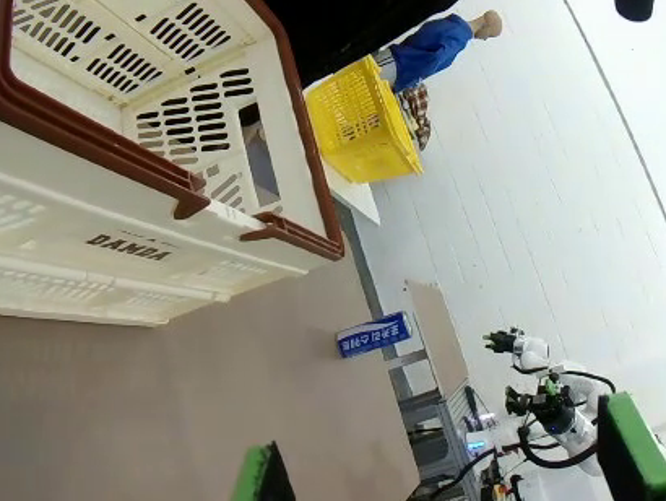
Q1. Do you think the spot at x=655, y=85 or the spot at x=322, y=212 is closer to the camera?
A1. The spot at x=322, y=212

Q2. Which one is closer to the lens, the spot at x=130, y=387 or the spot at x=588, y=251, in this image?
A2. The spot at x=130, y=387

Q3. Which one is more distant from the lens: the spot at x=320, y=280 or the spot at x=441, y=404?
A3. The spot at x=441, y=404

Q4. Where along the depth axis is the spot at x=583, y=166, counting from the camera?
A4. 4.54 m

